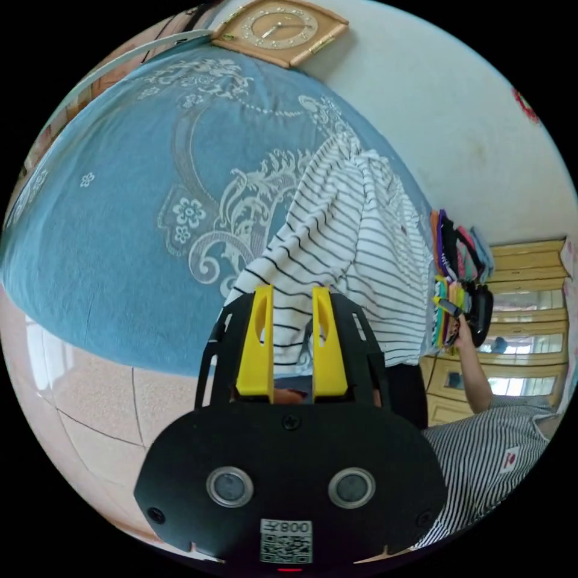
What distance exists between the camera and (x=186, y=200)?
0.617ft

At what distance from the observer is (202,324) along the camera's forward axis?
19.9 centimetres

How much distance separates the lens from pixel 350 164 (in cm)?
38.9

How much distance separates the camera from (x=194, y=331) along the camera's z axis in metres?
0.19

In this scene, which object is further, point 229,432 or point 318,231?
point 318,231

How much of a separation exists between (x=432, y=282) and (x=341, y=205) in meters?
0.82

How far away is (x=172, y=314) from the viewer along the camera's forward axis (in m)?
0.18

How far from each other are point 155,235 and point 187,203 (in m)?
0.06

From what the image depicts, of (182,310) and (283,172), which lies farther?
(283,172)

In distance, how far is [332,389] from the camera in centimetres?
6.2

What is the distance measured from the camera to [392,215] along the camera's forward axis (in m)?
0.50

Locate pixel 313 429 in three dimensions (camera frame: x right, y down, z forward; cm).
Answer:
(0.7, 4.4, 4.5)

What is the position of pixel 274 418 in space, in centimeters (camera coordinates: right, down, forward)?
(-0.6, 4.2, 4.8)

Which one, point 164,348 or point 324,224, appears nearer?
point 164,348

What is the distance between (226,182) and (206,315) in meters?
0.20

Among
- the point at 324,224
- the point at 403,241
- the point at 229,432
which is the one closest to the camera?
the point at 229,432

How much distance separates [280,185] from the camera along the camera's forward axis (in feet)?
0.89

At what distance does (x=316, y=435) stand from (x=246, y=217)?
0.27 m

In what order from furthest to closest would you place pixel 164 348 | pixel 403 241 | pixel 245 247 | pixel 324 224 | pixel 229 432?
pixel 403 241 > pixel 324 224 > pixel 245 247 > pixel 164 348 > pixel 229 432

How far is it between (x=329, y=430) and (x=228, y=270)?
0.22 m

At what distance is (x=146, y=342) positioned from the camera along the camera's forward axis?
0.16 m

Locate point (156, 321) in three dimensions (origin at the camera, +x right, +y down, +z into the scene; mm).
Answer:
(-167, 33, 167)

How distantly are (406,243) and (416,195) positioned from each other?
536mm
